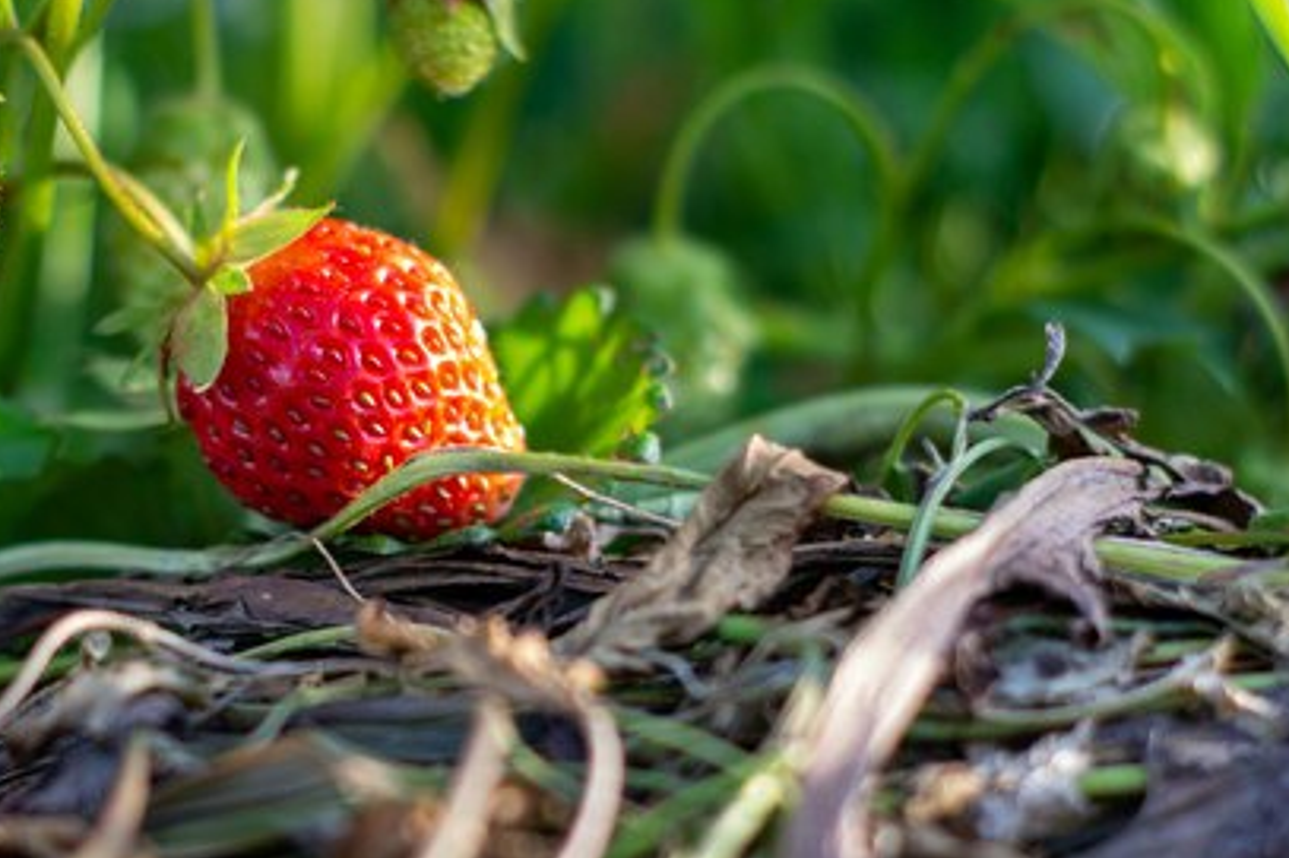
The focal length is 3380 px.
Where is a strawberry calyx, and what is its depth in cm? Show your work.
Location: (210, 273)
Edges: (159, 378), (289, 172)
Size in pixels = sqrt((289 - 159)^2 + (378 - 172)^2) = 244 px
Physical size: about 2.4 cm
Depth = focal length * physical size / size in pixels = 3380 * 2.4 / 244 = 33.2 cm
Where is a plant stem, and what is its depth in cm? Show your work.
Location: (109, 175)
Edges: (17, 39), (194, 283)
Size in pixels = sqrt((194 - 17)^2 + (283 - 39)^2) = 301 px
Physical size: about 2.9 cm
Depth = focal length * physical size / size in pixels = 3380 * 2.9 / 301 = 32.6 cm
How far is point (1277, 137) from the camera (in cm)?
48.6
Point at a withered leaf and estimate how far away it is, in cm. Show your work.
Location: (711, 558)
Edges: (593, 660), (815, 463)
Size in pixels = sqrt((815 - 593)^2 + (660 - 463)^2) = 297 px
Physical size: about 2.6 cm
Depth = focal length * physical size / size in pixels = 3380 * 2.6 / 297 = 29.6 cm
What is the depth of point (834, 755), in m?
0.259
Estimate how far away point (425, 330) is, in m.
0.333
